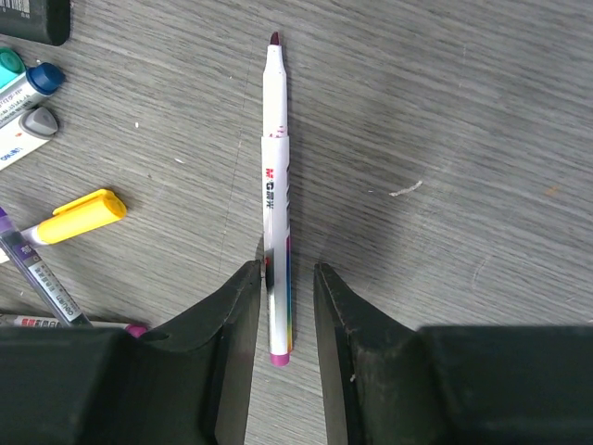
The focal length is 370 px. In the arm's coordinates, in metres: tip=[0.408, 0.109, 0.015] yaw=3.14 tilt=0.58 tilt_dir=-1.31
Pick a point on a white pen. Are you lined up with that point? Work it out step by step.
White pen: at (274, 139)
Where the gripper would land: (286, 270)
Error right in the image: about -0.003 m
Error up in the image: about 0.053 m
Image right, in the arm's axes = (cos(yaw), sin(yaw)) = (cos(3.14), sin(3.14)) = (-1.000, 0.002)
Image up, in the arm's axes = (-sin(yaw), cos(yaw)) = (-0.002, -1.000)
Move = error right * image right + error up * image up = -0.003 * (-1.000, 0.002) + 0.053 * (-0.002, -1.000) = (0.003, -0.053) m
New position = tip + move = (0.408, 0.109) + (0.003, -0.053) = (0.411, 0.056) m
Distance to move = sqrt(0.003^2 + (-0.053)^2) = 0.053 m
Lined up (within 0.02 m)? 0.053 >= 0.02, so no
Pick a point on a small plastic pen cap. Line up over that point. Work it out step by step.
Small plastic pen cap: at (97, 209)
Where the gripper would land: (286, 270)
Error right in the image: about -0.077 m
Error up in the image: about 0.025 m
Image right, in the arm's axes = (cos(yaw), sin(yaw)) = (cos(3.14), sin(3.14)) = (-1.000, 0.002)
Image up, in the arm's axes = (-sin(yaw), cos(yaw)) = (-0.002, -1.000)
Move = error right * image right + error up * image up = -0.077 * (-1.000, 0.002) + 0.025 * (-0.002, -1.000) = (0.077, -0.025) m
New position = tip + move = (0.408, 0.109) + (0.077, -0.025) = (0.485, 0.084) m
Distance to move = sqrt(0.077^2 + (-0.025)^2) = 0.081 m
Lined up already (within 0.02 m)? 0.081 >= 0.02, so no
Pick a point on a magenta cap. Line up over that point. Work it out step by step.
Magenta cap: at (279, 361)
Where the gripper would land: (286, 270)
Error right in the image: about -0.003 m
Error up in the image: about -0.042 m
Image right, in the arm's axes = (cos(yaw), sin(yaw)) = (cos(3.14), sin(3.14)) = (-1.000, 0.002)
Image up, in the arm's axes = (-sin(yaw), cos(yaw)) = (-0.002, -1.000)
Move = error right * image right + error up * image up = -0.003 * (-1.000, 0.002) + (-0.042) * (-0.002, -1.000) = (0.003, 0.042) m
New position = tip + move = (0.408, 0.109) + (0.003, 0.042) = (0.411, 0.151) m
Distance to move = sqrt(0.003^2 + 0.042^2) = 0.042 m
Lined up already (within 0.02 m)? 0.042 >= 0.02, so no
